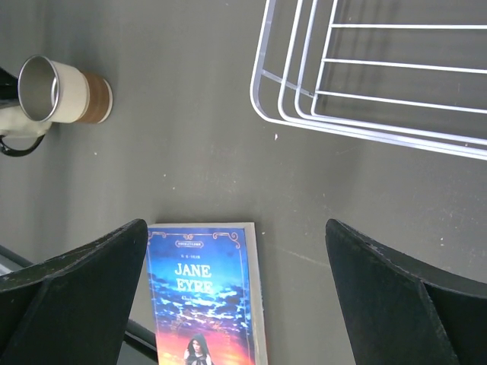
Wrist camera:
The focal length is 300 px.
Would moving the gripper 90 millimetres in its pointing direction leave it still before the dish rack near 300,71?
yes
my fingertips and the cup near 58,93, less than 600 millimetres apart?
yes
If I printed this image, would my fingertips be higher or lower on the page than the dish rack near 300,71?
In the image, the fingertips appear lower than the dish rack near 300,71.
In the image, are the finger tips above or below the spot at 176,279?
In the image, the finger tips are above the spot at 176,279.
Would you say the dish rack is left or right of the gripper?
Right, that's it.
